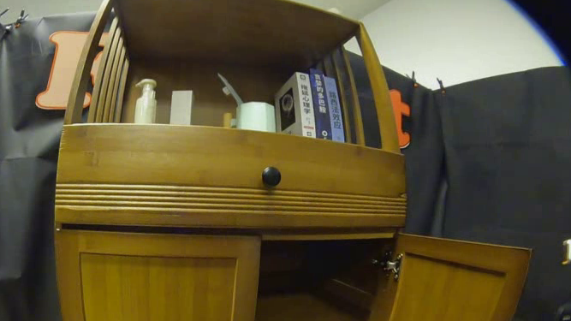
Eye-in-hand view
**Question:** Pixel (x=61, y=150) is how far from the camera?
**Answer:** I'd estimate 24.9 cm.

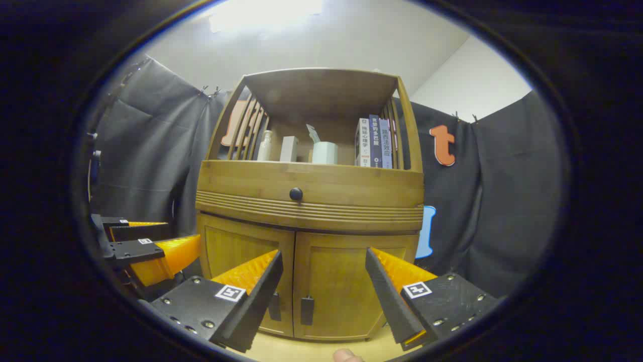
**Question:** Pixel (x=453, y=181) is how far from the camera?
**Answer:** I'd estimate 70.9 cm.

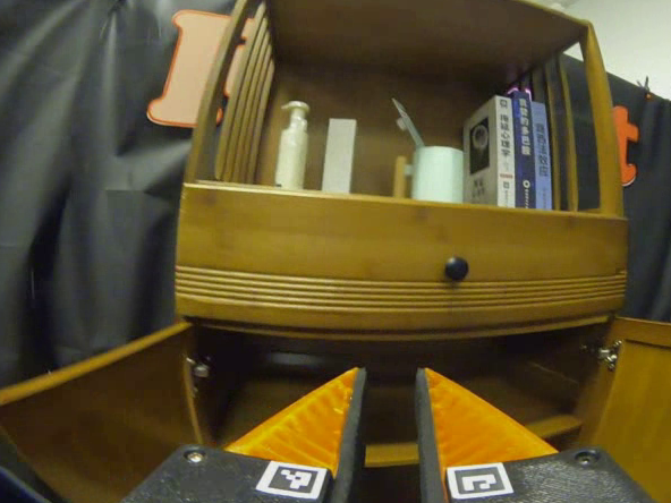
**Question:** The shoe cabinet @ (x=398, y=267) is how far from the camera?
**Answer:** I'd estimate 33.9 cm.

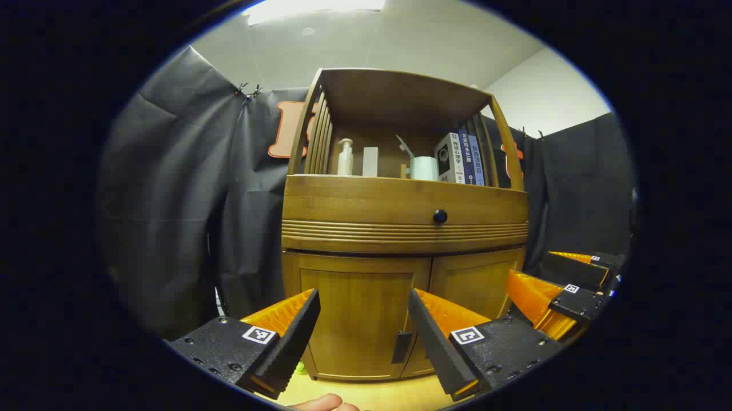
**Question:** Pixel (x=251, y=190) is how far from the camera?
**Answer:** I'd estimate 60.9 cm.

